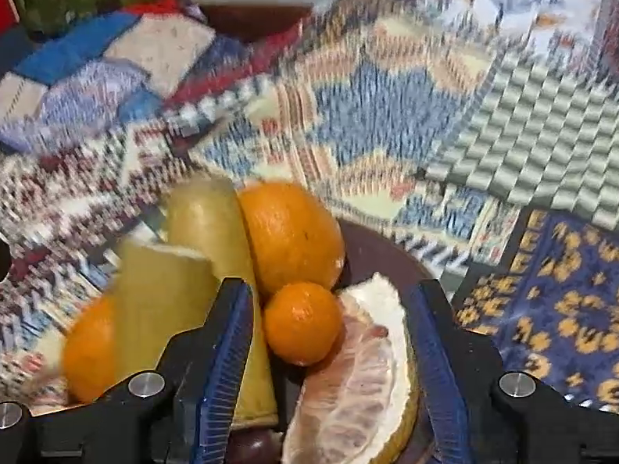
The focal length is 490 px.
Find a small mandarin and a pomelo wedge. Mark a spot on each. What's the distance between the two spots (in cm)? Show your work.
Small mandarin: pixel (304, 324), depth ≈ 19.3 cm
Pomelo wedge: pixel (357, 402), depth ≈ 18.0 cm
Difference in the image plane ≈ 3.7 cm
Depth difference = 19.3 − 18.0 = 1.3 cm
Total distance = √(difference in the image plane² + depth difference²) = √(3.7² + 1.3²) = 3.9 cm
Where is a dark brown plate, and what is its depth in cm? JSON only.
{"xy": [388, 262], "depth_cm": 25.4}
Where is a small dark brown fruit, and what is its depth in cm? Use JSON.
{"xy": [255, 449], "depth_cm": 17.3}
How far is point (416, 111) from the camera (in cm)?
37.7
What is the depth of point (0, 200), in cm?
33.0
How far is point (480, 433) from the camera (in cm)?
6.8
